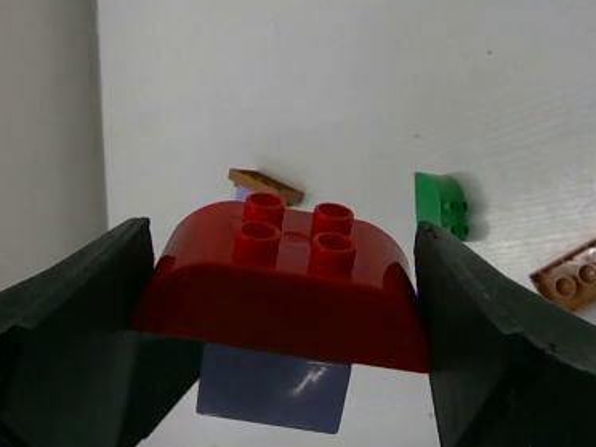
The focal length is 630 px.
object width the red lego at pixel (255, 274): 5.2 centimeters
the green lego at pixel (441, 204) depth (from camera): 40.7 centimeters
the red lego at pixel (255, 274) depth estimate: 12.0 centimeters
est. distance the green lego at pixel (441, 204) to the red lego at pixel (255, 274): 30.2 centimeters
